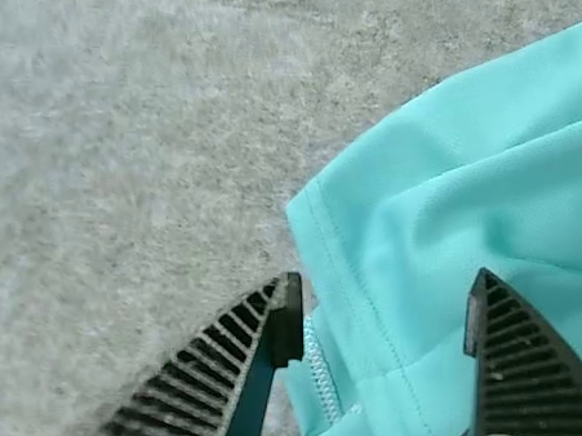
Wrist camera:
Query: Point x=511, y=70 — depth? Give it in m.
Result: 0.205 m from the camera.
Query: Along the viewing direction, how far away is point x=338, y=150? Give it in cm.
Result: Maybe 25.3 cm.
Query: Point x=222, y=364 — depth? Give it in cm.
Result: Around 10.5 cm.
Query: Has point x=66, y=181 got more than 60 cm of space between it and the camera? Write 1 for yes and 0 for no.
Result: 0
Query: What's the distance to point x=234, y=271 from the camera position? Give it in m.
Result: I'd estimate 0.252 m.
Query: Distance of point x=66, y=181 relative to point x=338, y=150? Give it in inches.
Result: Roughly 5.2 in.
